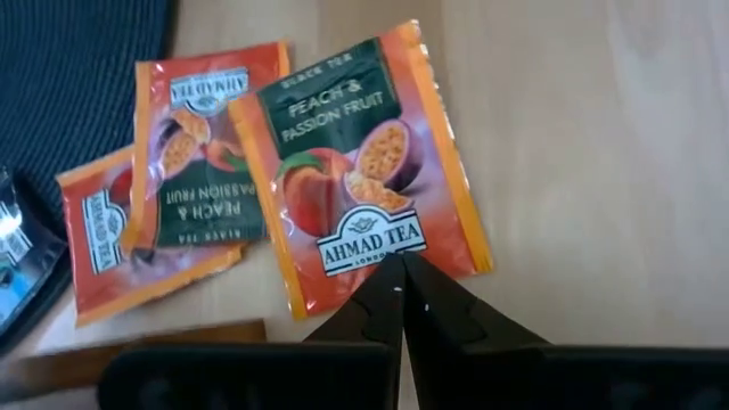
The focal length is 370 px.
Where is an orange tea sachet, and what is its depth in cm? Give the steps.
Position in the image: (343, 129)
Edges: (262, 205), (453, 144)
Size in the image = sqrt((453 - 262)**2 + (205 - 144)**2) = 201 px
Physical size ~ 6.5 cm
Depth = focal length * physical size / size in the image = 370 * 6.5 / 201 = 12.0 cm
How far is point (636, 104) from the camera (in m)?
0.104
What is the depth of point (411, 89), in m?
0.116
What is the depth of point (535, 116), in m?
0.111
